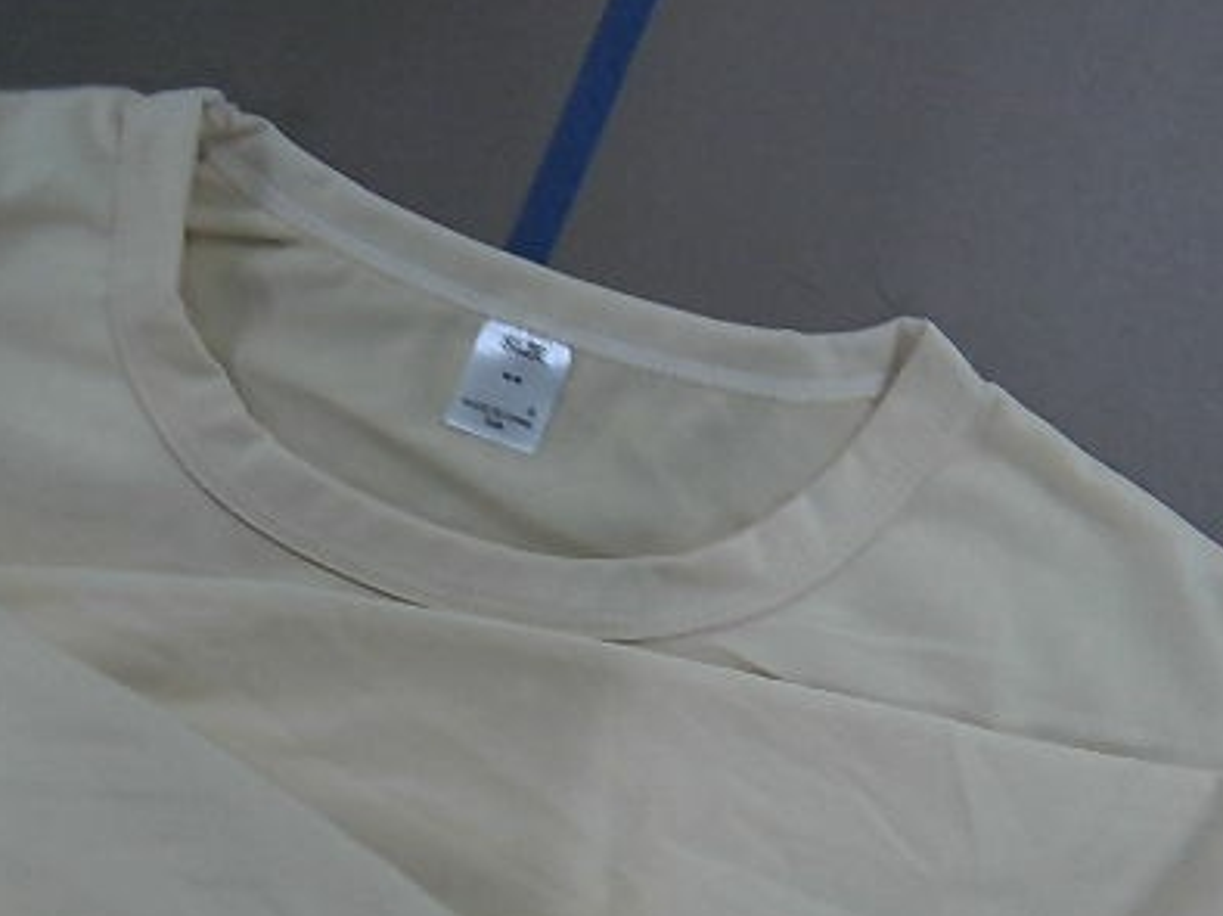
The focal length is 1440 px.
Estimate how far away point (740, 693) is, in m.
0.309
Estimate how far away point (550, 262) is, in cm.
32.3
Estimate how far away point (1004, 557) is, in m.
0.320
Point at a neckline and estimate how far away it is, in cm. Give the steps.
Location: (901, 361)
Endpoints: (113, 280), (880, 530)
Size in the image = √((880 − 113)² + (530 − 280)²) = 807 px
Physical size ≈ 17.5 cm
Depth = focal length × physical size ÷ size in the image = 1440 × 17.5 ÷ 807 = 31.2 cm
